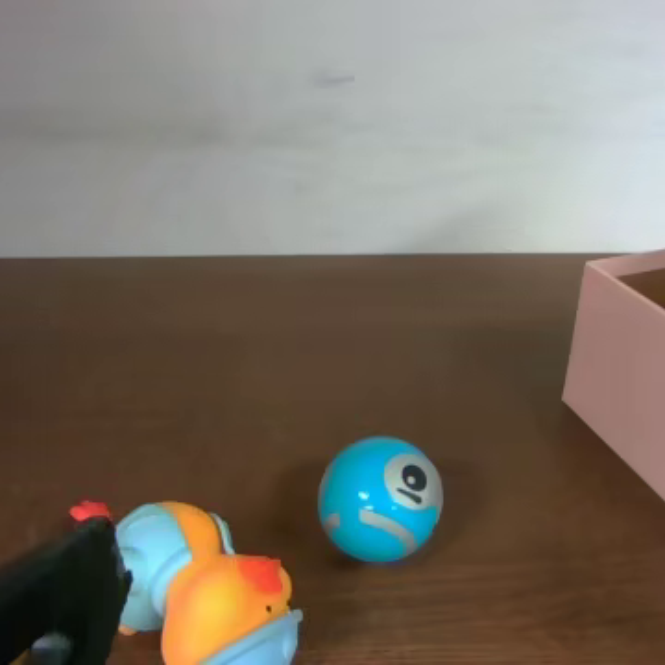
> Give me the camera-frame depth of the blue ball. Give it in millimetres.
260 millimetres.
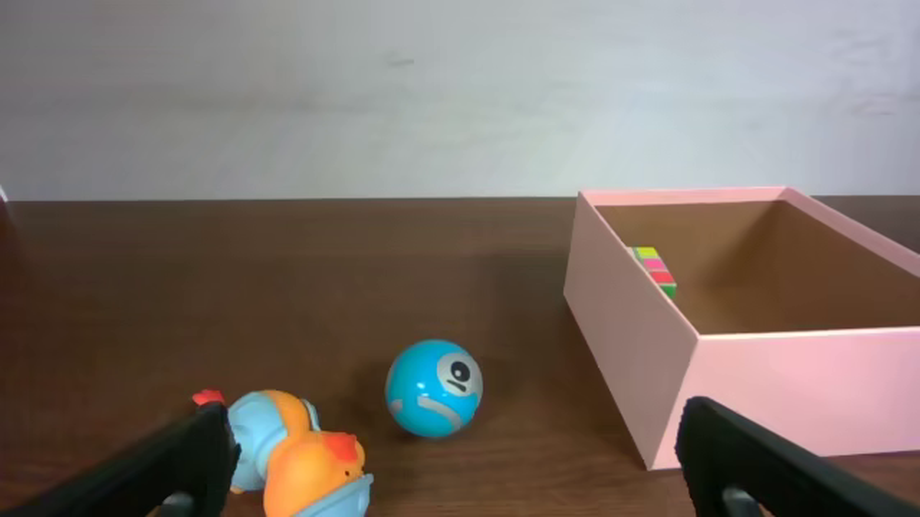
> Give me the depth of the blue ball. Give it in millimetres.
261 millimetres.
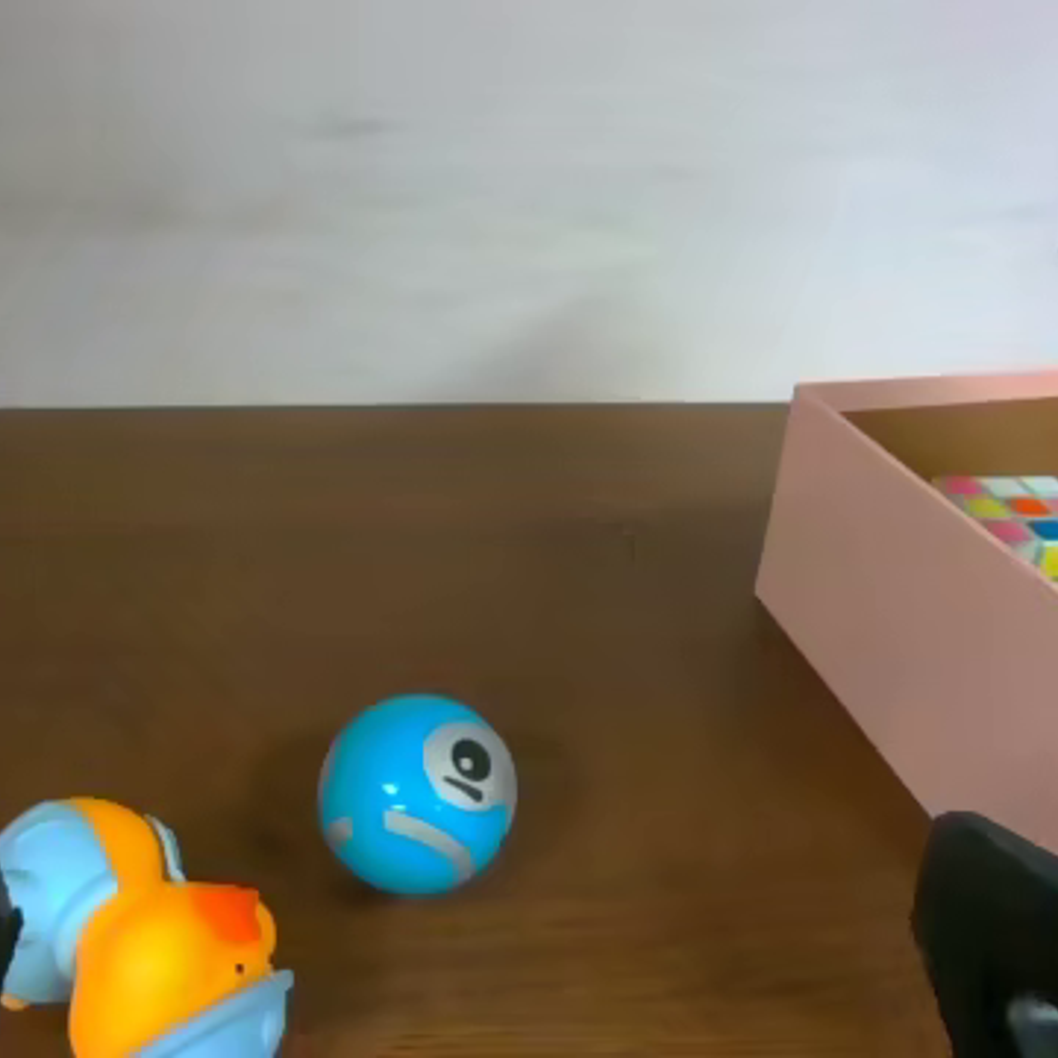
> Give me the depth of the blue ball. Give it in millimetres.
262 millimetres.
